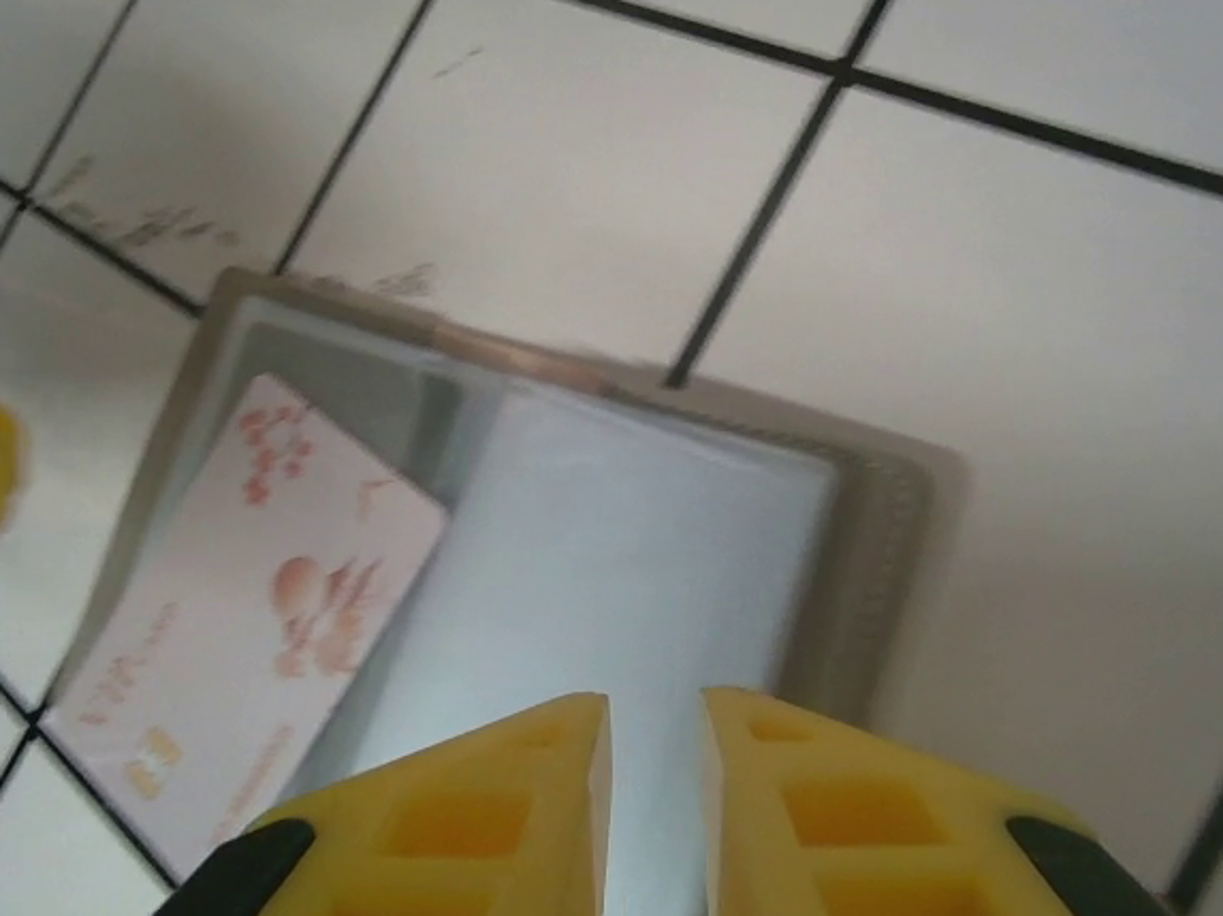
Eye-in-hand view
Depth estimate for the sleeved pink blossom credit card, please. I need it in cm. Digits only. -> 15.9
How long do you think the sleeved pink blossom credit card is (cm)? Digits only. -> 8.8
